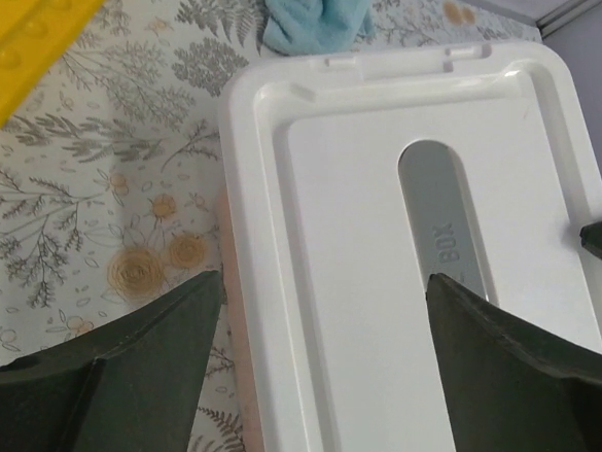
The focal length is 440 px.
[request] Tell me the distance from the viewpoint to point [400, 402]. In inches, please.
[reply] Its depth is about 8.4 in.
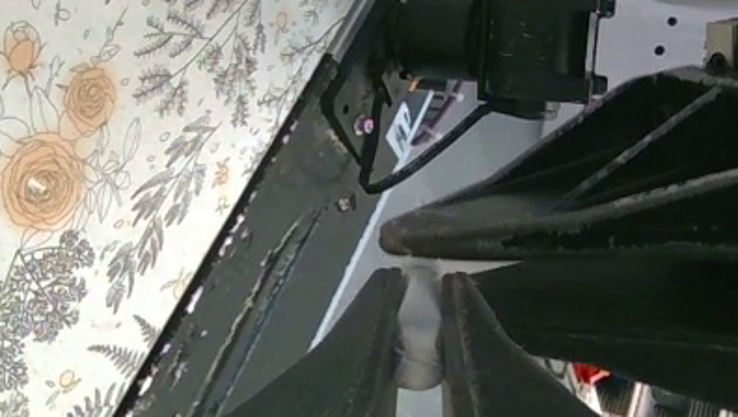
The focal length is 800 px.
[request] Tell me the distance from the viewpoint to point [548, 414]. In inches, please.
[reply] Its depth is about 3.1 in.
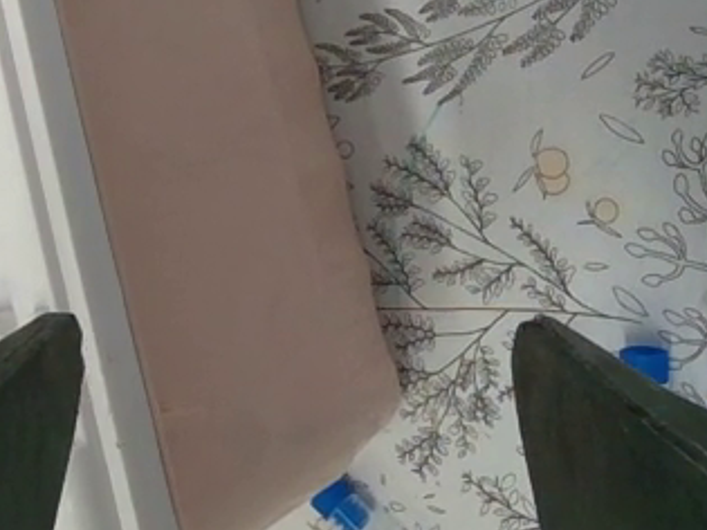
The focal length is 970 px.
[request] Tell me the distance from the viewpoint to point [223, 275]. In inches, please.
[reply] Its depth is about 9.3 in.
